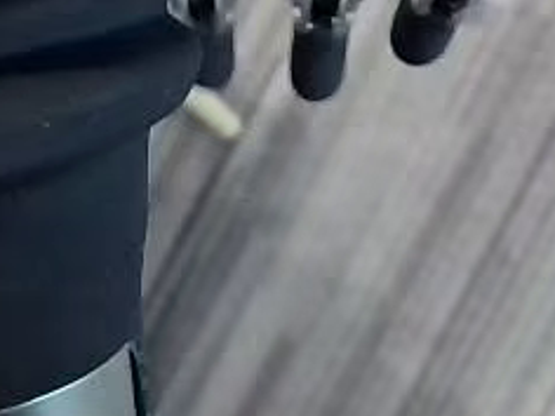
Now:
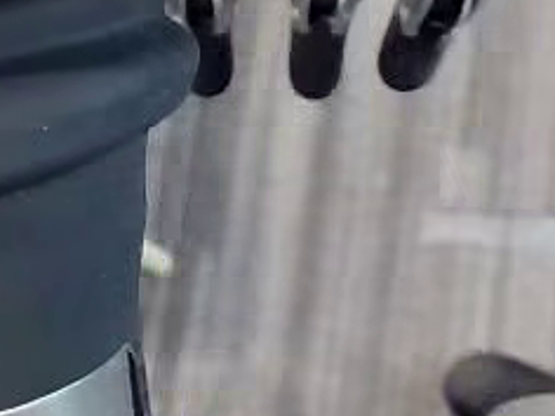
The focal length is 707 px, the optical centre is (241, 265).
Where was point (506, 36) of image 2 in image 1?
out of view
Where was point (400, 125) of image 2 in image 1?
[418, 346]
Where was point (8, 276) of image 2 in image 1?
on the gripper
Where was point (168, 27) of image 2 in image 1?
on the gripper
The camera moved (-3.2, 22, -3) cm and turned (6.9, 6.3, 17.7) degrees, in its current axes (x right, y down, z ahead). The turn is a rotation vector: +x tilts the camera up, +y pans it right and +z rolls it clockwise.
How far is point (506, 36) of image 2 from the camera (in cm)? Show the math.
Match in image 1: out of view, so can't triangulate
Depth: about 60.2 cm
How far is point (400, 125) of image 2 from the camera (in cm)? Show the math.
Match in image 1: (418, 346)
Lens distortion: small
With the camera's turn undone = (418, 346) rotated by (-6.9, -6.3, -17.7) degrees = (370, 384)
Disparity in y = 384 - 125 = 259 px
Pixels from centre = 384 - 265 = 119 px
Depth = (focal length * move down - pixels from centre * move ahead) / disparity = (707 * 22 - 119 * (-3)) / 259 = (15554 - (-357)) / 259 = 15911 / 259 = 61.4 cm
